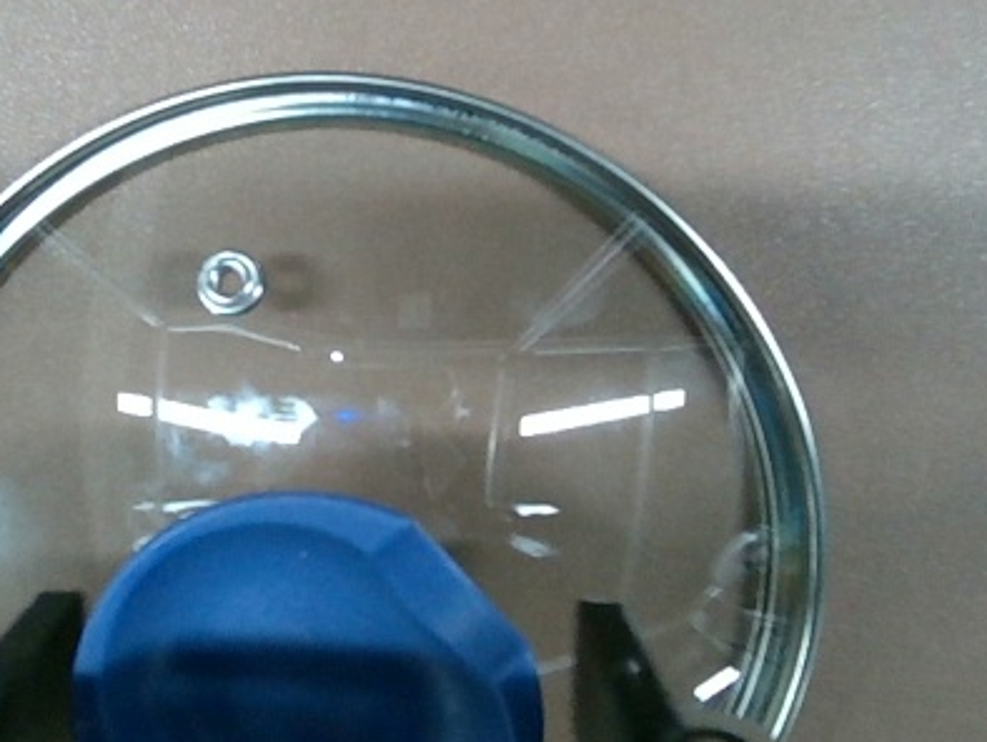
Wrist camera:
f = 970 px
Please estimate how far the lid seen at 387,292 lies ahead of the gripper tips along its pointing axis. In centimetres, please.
1.5 cm

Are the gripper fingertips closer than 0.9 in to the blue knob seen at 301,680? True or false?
false

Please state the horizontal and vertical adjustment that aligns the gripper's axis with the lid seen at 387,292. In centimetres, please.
right 1.0 cm, then up 6.3 cm

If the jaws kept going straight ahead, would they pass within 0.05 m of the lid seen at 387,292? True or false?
false

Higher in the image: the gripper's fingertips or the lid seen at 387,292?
the lid seen at 387,292

